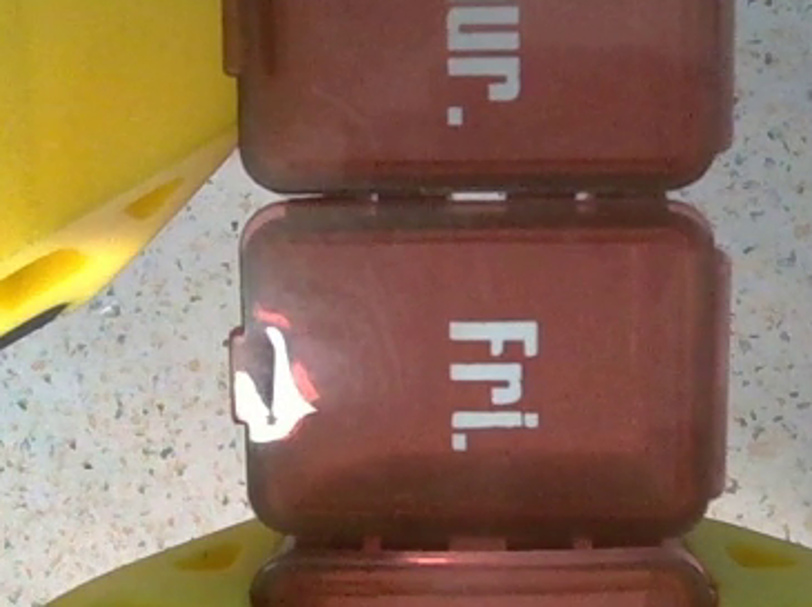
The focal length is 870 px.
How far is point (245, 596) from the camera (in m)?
0.073
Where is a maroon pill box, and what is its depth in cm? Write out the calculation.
Location: (472, 14)
Edges: (234, 14), (730, 11)
Size in pixels = sqrt((730 - 234)^2 + (14 - 11)^2) = 496 px
Actual size: about 4.0 cm
Depth = focal length * actual size / size in pixels = 870 * 4.0 / 496 = 7.0 cm
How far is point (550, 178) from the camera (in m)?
0.069
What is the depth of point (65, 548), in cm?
24.6
